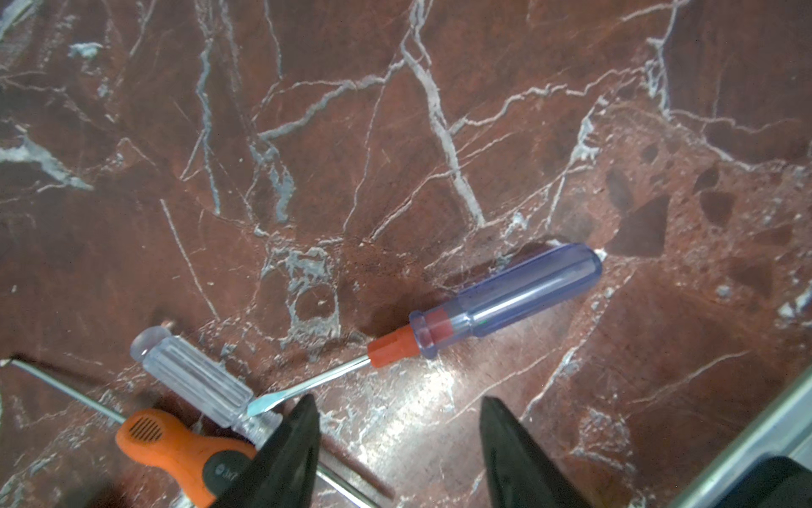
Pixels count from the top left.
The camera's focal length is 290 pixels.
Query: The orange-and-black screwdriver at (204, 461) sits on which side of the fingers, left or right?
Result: To line up with the orange-and-black screwdriver at (204, 461), the gripper must shift left.
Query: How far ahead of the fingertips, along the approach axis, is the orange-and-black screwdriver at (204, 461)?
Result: Moving straight along its axis, the tool tip reaches the level of the orange-and-black screwdriver at (204, 461) after 0.011 metres.
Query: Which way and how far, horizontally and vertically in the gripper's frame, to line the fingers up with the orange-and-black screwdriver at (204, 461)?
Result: The in-plane displacement from the gripper axis to the orange-and-black screwdriver at (204, 461) amounts to 0.087 metres to the left and 0.047 metres down.
